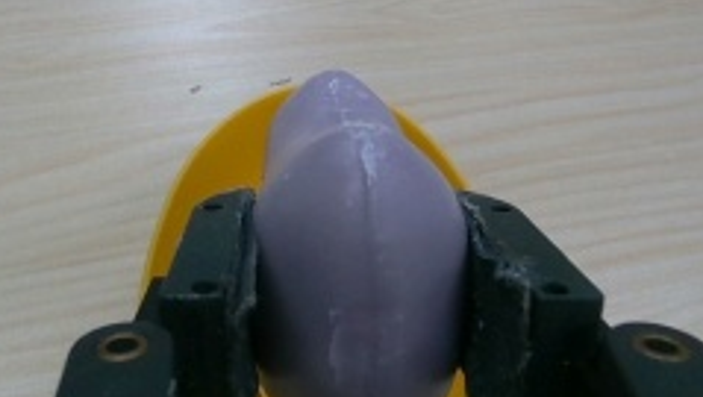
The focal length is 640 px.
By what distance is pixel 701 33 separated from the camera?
0.997ft

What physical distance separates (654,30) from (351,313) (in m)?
0.276

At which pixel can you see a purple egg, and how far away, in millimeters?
[357,272], 80 millimeters

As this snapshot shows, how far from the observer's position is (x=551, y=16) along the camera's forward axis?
30.2 cm

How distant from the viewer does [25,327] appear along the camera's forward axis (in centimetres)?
18.2

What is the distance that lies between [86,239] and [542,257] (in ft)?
0.535

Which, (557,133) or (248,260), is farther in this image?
(557,133)

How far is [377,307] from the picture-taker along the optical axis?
0.080m

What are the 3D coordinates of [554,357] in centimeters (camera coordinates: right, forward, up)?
(2.3, 7.6, -1.8)

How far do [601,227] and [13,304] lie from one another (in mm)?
194

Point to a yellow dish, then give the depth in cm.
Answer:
[192,177], 16.2 cm

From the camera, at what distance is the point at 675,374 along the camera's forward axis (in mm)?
67

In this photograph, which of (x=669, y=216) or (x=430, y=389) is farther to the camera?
(x=669, y=216)

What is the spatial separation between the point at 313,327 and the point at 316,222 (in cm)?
1.4

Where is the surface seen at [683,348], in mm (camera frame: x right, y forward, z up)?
(35, 71, -16)

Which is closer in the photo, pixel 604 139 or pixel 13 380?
pixel 13 380

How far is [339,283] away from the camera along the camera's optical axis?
8.0cm

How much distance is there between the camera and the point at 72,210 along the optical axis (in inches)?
8.23

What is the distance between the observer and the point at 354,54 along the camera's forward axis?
0.890 ft
